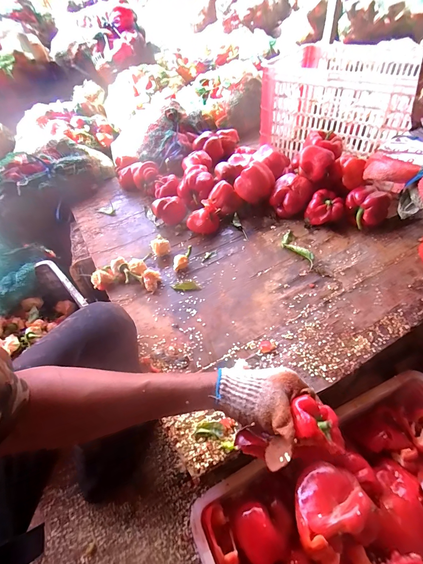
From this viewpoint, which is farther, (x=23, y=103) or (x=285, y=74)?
(x=23, y=103)

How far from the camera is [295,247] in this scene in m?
0.719

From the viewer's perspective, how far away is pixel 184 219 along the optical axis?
0.838 meters

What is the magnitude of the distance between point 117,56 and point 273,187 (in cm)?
118.8

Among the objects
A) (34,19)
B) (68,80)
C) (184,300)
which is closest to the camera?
(184,300)

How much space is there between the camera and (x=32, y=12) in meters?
1.562

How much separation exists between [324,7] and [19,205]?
2.475m

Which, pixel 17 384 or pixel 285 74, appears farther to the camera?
pixel 285 74

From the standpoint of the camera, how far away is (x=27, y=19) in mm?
1535

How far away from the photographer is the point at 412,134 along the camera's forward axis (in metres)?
0.624

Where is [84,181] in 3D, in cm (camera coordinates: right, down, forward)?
(-43.8, -34.7, 100.5)

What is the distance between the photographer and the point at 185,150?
105.2 cm

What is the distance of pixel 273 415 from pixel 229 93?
1.320m

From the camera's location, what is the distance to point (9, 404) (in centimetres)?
28.8

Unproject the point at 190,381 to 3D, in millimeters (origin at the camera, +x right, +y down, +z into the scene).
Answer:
(-25, 115, 338)

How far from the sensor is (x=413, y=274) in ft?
2.159

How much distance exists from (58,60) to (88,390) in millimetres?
1682

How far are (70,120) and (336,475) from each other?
137.0cm

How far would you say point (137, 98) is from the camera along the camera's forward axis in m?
1.329

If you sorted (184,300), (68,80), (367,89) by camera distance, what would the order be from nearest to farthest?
1. (184,300)
2. (367,89)
3. (68,80)

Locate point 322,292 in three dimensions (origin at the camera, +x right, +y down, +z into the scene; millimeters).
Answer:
(243, 24, 637)

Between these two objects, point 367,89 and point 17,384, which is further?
point 367,89

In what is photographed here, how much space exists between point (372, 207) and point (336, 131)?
28.3cm
